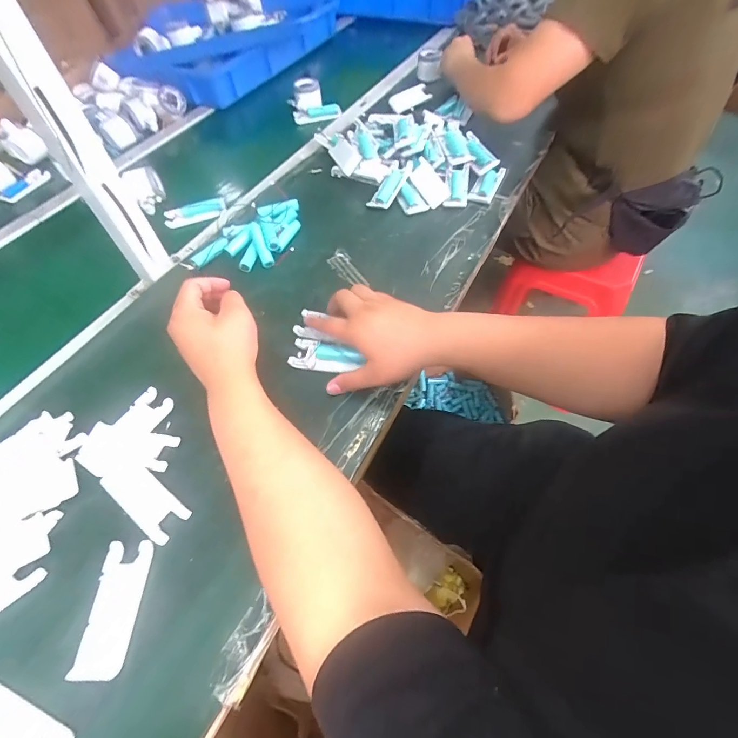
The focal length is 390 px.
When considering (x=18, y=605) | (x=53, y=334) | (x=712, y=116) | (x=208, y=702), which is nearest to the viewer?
(x=208, y=702)

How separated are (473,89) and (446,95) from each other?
0.11 meters

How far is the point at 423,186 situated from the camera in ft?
2.21

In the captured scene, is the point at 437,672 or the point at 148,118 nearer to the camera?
the point at 437,672

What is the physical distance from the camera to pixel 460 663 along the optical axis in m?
0.25

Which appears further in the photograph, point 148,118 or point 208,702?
point 148,118

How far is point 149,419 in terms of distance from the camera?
45.1cm

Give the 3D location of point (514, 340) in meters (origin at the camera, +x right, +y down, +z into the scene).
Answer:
(0.154, -0.031, 0.416)

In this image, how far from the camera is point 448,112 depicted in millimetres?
831

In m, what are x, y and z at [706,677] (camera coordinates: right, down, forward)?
(0.148, 0.136, 0.173)

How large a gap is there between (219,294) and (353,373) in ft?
0.60

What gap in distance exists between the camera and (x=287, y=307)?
0.55 metres

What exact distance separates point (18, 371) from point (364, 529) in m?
1.20

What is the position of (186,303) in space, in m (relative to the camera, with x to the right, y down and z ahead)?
(-0.191, -0.068, 0.412)

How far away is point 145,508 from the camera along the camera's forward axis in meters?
0.40

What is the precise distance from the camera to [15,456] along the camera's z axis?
0.43m

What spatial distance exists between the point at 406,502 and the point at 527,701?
1.201ft

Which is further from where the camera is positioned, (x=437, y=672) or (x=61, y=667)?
(x=61, y=667)

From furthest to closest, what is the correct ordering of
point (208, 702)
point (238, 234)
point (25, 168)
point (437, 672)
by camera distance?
point (25, 168) > point (238, 234) > point (208, 702) > point (437, 672)

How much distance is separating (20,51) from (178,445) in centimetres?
40.6

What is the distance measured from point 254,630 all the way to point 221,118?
3.496 feet

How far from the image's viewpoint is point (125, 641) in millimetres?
342

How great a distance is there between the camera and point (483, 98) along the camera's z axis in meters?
0.85
